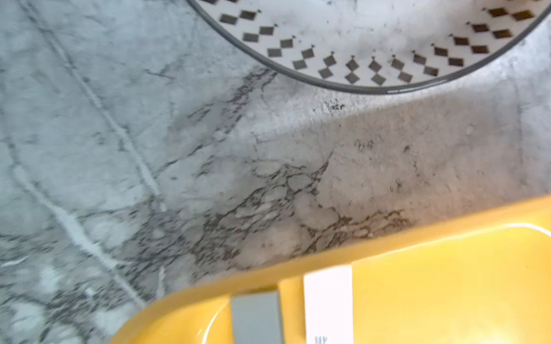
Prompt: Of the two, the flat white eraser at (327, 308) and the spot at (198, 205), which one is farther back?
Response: The spot at (198, 205).

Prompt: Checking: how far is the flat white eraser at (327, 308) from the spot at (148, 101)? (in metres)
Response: 0.137 m.

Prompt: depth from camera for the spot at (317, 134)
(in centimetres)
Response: 17.6 cm.

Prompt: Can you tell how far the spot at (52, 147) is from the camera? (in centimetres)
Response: 20.4 cm.

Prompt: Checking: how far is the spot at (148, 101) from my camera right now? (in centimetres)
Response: 19.5 cm.

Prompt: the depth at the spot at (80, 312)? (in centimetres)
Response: 19.9 cm.

